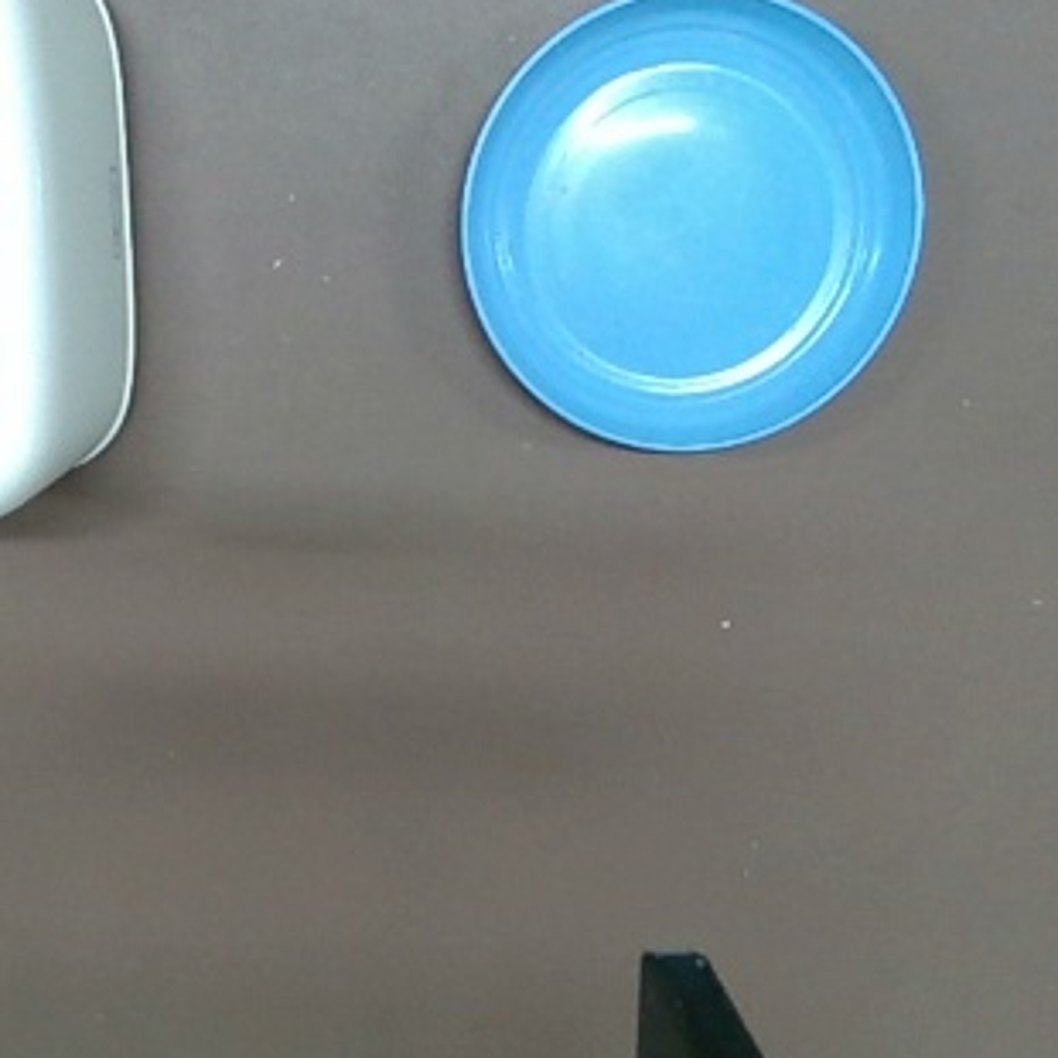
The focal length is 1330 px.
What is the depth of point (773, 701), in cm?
63.5
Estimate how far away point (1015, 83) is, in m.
0.576
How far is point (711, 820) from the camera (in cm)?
64.8
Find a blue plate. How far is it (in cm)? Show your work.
Pixel: (694, 203)
Endpoints: (465, 216), (923, 216)
Apparent size = 923 − 465 = 458 px
Physical size ≈ 19.6 cm
Depth = focal length × physical size ÷ apparent size = 1330 × 19.6 ÷ 458 = 56.9 cm
